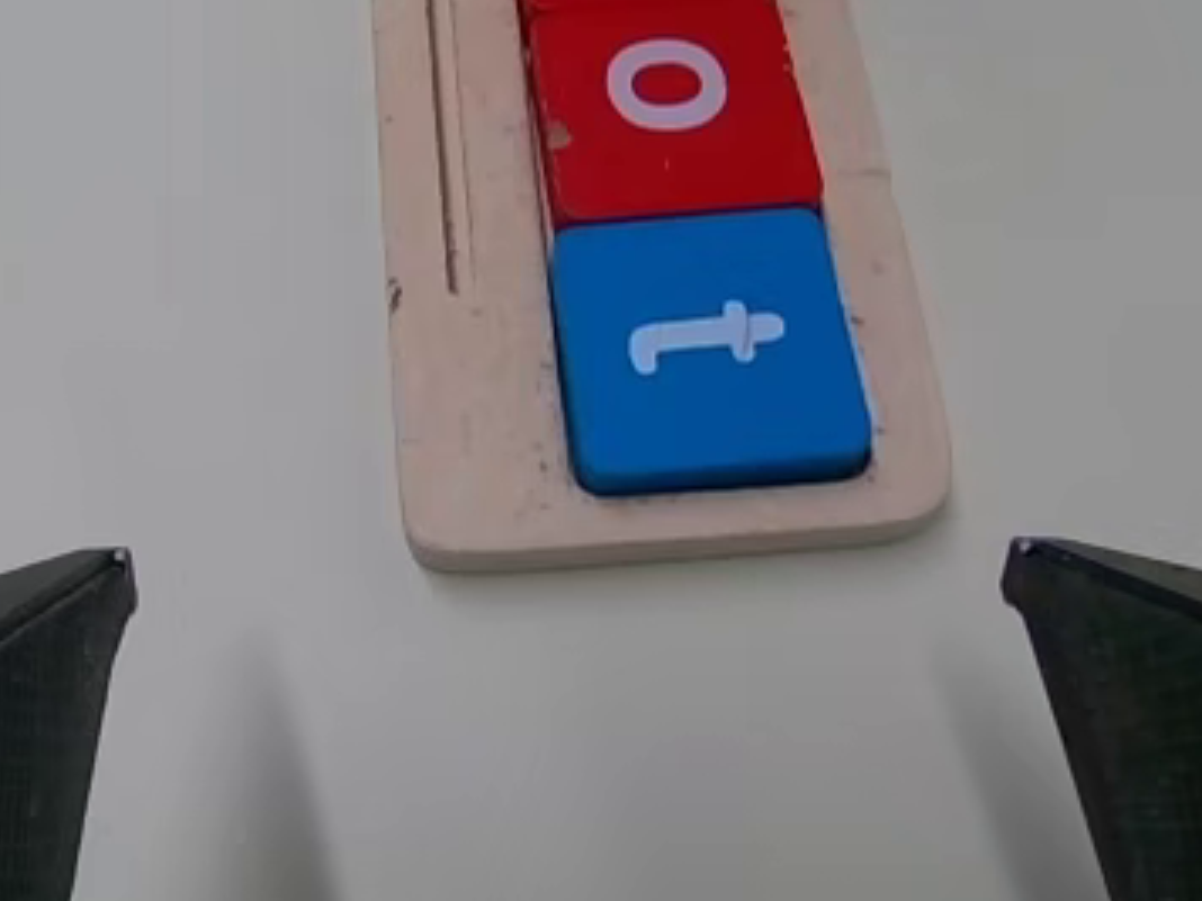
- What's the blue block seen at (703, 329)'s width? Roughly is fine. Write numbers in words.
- thirty-one millimetres
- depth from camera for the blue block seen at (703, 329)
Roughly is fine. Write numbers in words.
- one hundred forty-four millimetres
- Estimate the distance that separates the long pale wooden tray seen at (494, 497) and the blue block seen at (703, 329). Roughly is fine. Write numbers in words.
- twenty-nine millimetres
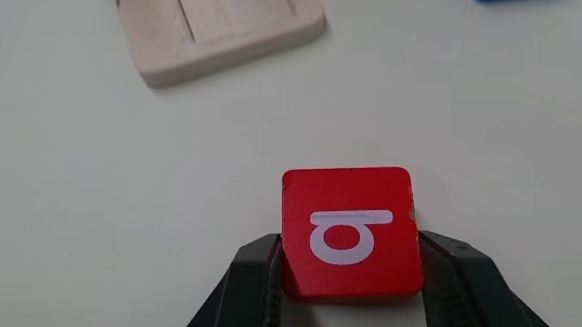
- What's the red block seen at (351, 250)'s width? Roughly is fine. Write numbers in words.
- thirty millimetres
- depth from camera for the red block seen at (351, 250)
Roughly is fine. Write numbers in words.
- ninety-four millimetres
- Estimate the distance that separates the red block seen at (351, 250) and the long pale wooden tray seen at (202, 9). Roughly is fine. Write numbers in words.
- ninety-eight millimetres
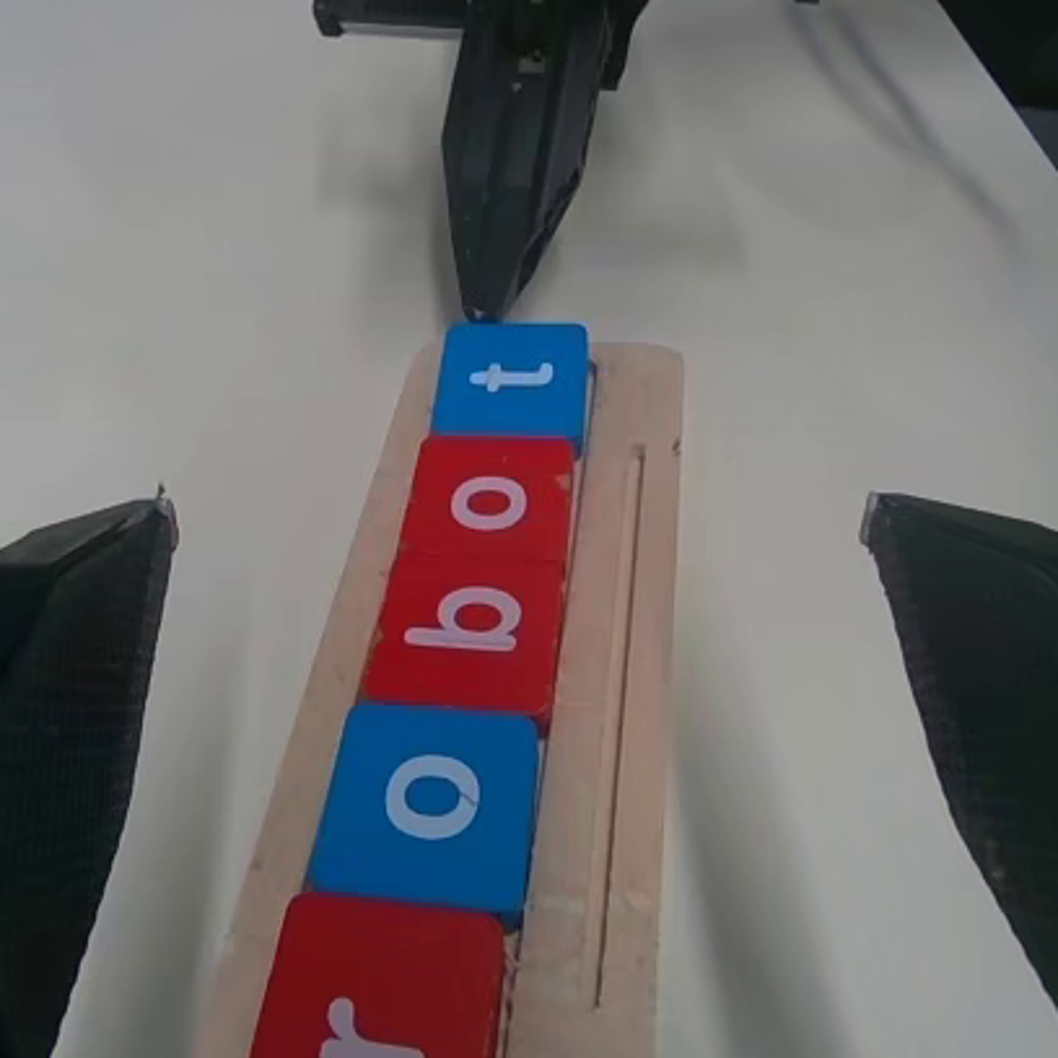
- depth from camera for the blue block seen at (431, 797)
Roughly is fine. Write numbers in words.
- one hundred twenty-eight millimetres
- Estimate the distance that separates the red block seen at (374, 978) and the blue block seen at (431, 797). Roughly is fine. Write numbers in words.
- twenty-three millimetres
